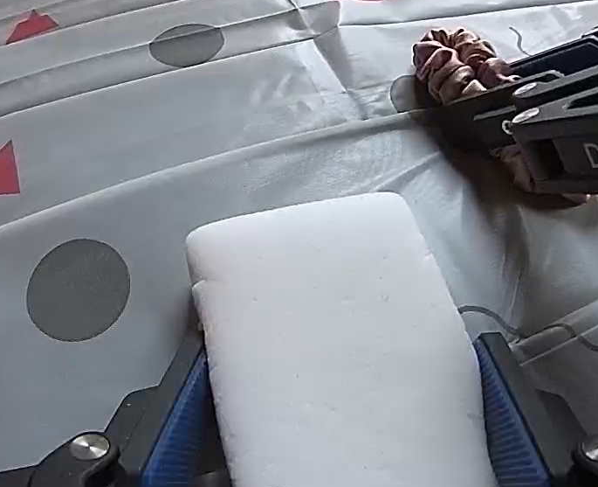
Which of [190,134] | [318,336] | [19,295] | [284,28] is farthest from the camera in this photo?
[284,28]

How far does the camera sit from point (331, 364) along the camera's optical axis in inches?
4.21

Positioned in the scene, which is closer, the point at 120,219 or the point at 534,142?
the point at 534,142

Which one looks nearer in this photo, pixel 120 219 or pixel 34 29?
pixel 120 219

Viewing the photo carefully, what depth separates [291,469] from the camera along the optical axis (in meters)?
0.094

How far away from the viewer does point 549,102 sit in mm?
120

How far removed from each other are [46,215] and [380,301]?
4.19 inches

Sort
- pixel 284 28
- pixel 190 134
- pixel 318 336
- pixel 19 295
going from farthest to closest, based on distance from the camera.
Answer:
pixel 284 28 → pixel 190 134 → pixel 19 295 → pixel 318 336

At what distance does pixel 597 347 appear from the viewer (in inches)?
4.99

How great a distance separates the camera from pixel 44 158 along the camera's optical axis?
0.170 meters

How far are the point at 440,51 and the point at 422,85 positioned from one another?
0.015 meters

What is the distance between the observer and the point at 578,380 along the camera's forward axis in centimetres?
12.2

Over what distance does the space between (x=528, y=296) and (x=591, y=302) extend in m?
0.020

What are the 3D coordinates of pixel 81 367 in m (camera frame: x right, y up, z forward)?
(-0.056, -0.032, 0.127)

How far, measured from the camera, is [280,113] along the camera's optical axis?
0.181 meters

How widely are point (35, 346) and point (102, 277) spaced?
28 millimetres

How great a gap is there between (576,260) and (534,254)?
1.4 centimetres

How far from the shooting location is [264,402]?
0.335 ft

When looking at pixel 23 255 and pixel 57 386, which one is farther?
pixel 23 255

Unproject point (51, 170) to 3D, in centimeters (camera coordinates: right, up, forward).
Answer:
(-8.4, 2.3, 16.7)

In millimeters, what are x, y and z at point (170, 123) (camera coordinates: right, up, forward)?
(-45, 40, 179)

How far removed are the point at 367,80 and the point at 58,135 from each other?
11.5 cm

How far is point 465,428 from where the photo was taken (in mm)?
99
